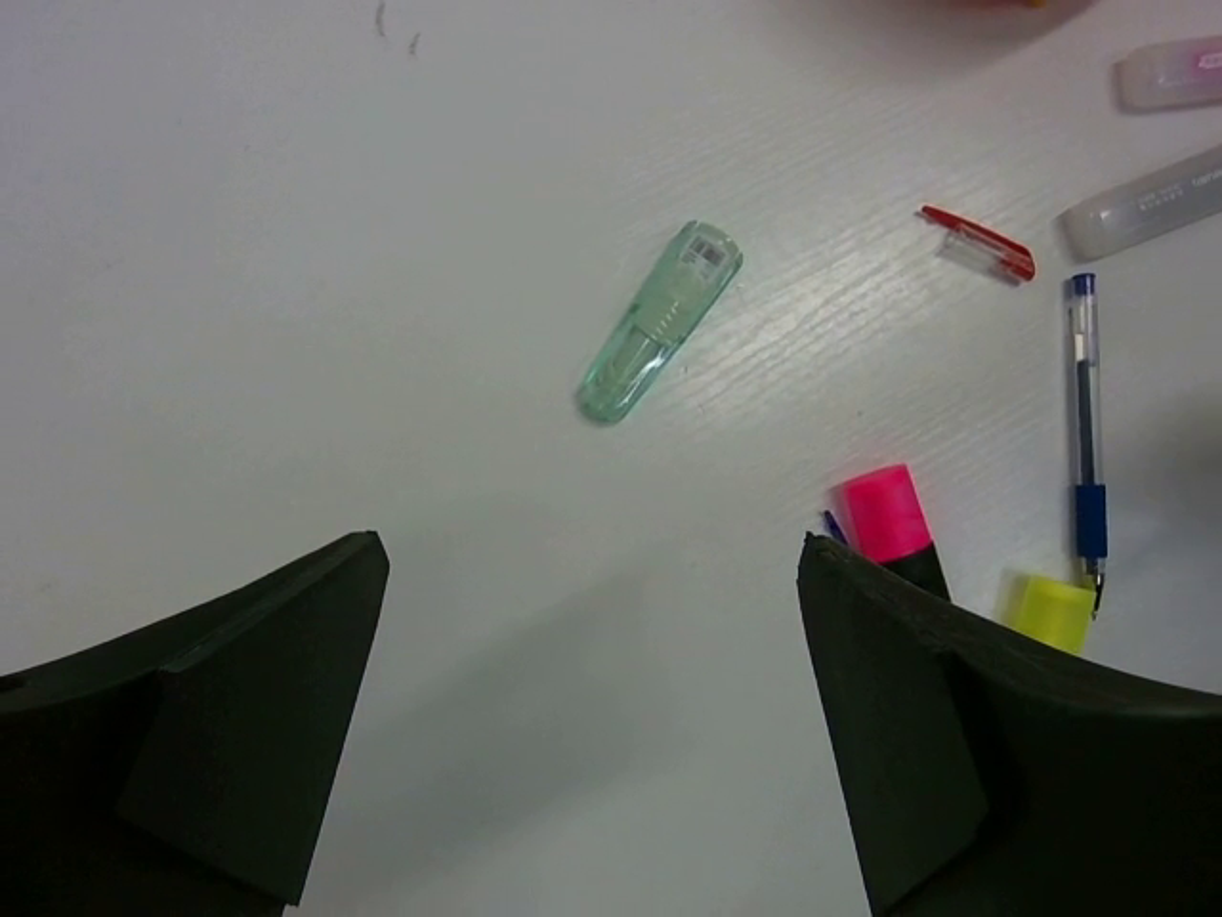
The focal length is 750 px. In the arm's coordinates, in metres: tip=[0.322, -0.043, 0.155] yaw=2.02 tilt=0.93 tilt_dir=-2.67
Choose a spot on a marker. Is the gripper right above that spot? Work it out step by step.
Marker: at (881, 497)
Where the gripper would land: (607, 527)
Error right in the picture ≈ 0.105 m
Error up in the picture ≈ 0.011 m
Picture right, in the arm's axes = (cos(yaw), sin(yaw)) = (cos(2.02), sin(2.02)) = (-0.434, 0.901)
Picture up, in the arm's axes = (-sin(yaw), cos(yaw)) = (-0.901, -0.434)
Move = error right × picture right + error up × picture up = 0.105 × (-0.434, 0.901) + 0.011 × (-0.901, -0.434) = (-0.055, 0.090) m
Goal = tip + move = (0.322, -0.043) + (-0.055, 0.090) = (0.267, 0.047) m
Length of the move = √((-0.055)² + 0.090²) = 0.105 m
Lined up (within 0.02 m)? 0.105 ≥ 0.02, so no
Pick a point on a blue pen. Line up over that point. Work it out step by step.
Blue pen: at (1083, 310)
Where the gripper would land: (607, 527)
Error right in the picture ≈ 0.191 m
Error up in the picture ≈ 0.086 m
Picture right, in the arm's axes = (cos(yaw), sin(yaw)) = (cos(2.02), sin(2.02)) = (-0.434, 0.901)
Picture up, in the arm's axes = (-sin(yaw), cos(yaw)) = (-0.901, -0.434)
Move = error right × picture right + error up × picture up = 0.191 × (-0.434, 0.901) + 0.086 × (-0.901, -0.434) = (-0.160, 0.135) m
Goal = tip + move = (0.322, -0.043) + (-0.160, 0.135) = (0.162, 0.092) m
Length of the move = √((-0.160)² + 0.135²) = 0.209 m
Lined up before the move (within 0.02 m)? 0.209 ≥ 0.02, so no
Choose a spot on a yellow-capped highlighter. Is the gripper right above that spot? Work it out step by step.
Yellow-capped highlighter: at (1054, 610)
Where the gripper would land: (607, 527)
Error right in the picture ≈ 0.174 m
Error up in the picture ≈ -0.033 m
Picture right, in the arm's axes = (cos(yaw), sin(yaw)) = (cos(2.02), sin(2.02)) = (-0.434, 0.901)
Picture up, in the arm's axes = (-sin(yaw), cos(yaw)) = (-0.901, -0.434)
Move = error right × picture right + error up × picture up = 0.174 × (-0.434, 0.901) + (-0.033) × (-0.901, -0.434) = (-0.046, 0.171) m
Goal = tip + move = (0.322, -0.043) + (-0.046, 0.171) = (0.276, 0.128) m
Length of the move = √((-0.046)² + 0.171²) = 0.177 m
Lined up (within 0.02 m)? 0.177 ≥ 0.02, so no
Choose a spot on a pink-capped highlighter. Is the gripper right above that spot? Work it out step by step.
Pink-capped highlighter: at (1173, 75)
Where the gripper would land: (607, 527)
Error right in the picture ≈ 0.226 m
Error up in the picture ≈ 0.179 m
Picture right, in the arm's axes = (cos(yaw), sin(yaw)) = (cos(2.02), sin(2.02)) = (-0.434, 0.901)
Picture up, in the arm's axes = (-sin(yaw), cos(yaw)) = (-0.901, -0.434)
Move = error right × picture right + error up × picture up = 0.226 × (-0.434, 0.901) + 0.179 × (-0.901, -0.434) = (-0.259, 0.126) m
Goal = tip + move = (0.322, -0.043) + (-0.259, 0.126) = (0.063, 0.083) m
Length of the move = √((-0.259)² + 0.126²) = 0.288 m
Lined up (within 0.02 m)? 0.288 ≥ 0.02, so no
